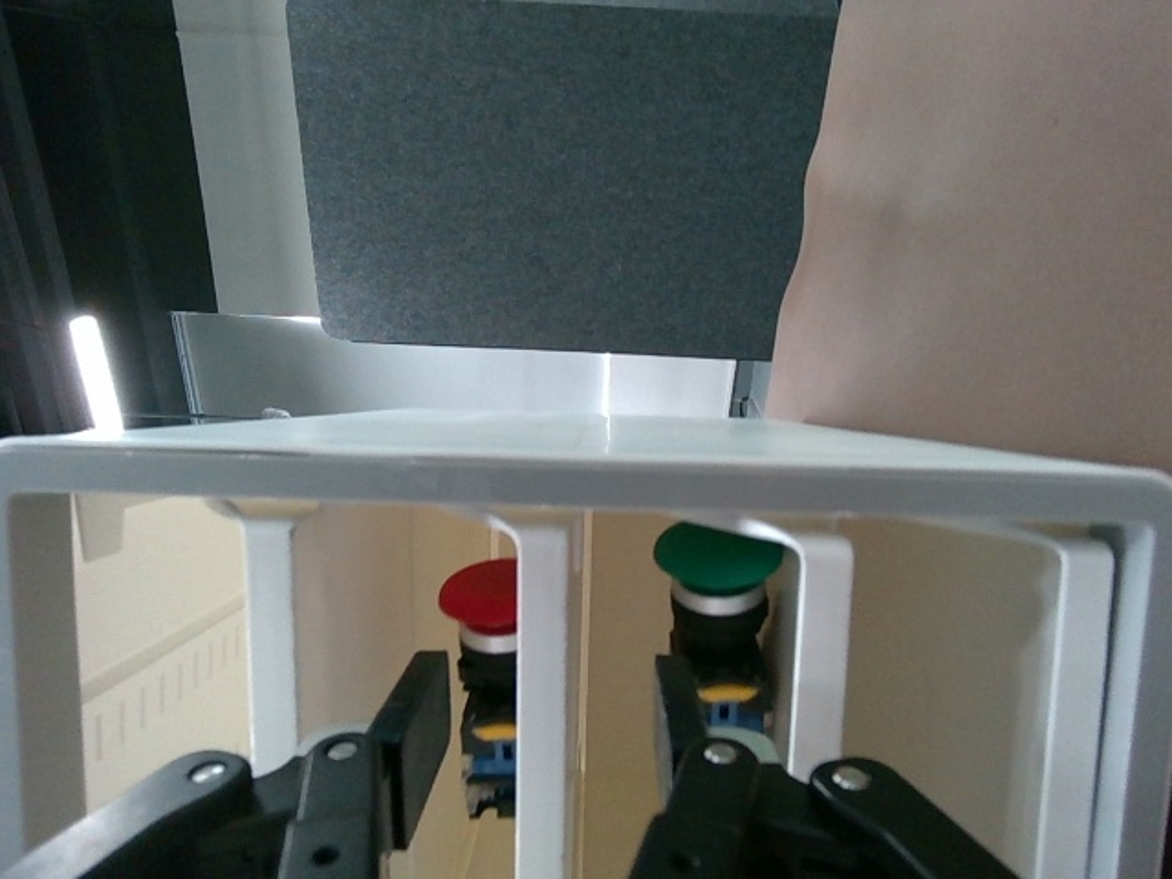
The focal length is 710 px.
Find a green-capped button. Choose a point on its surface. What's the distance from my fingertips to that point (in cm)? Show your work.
Where the fingertips would meet: at (547, 715), depth: about 16.4 cm
Green-capped button: at (718, 557), depth: about 20.4 cm
Ahead = object depth - fingertip depth = 20.4 - 16.4 = 4.0 cm
Right of the fingertips: about 4.7 cm
Down from the fingertips: about -3.1 cm
Straight-line distance = sqrt(ahead^2 + right^2 + down^2) = sqrt(4.0^2 + 4.7^2 + (-3.1)^2) = 6.9 cm
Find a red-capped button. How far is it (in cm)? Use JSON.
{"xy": [480, 596], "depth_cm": 21.7}
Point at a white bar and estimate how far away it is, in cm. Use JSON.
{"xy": [544, 603], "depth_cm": 16.9}
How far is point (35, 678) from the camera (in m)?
0.175
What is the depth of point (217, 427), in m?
0.237
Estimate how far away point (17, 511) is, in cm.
16.8
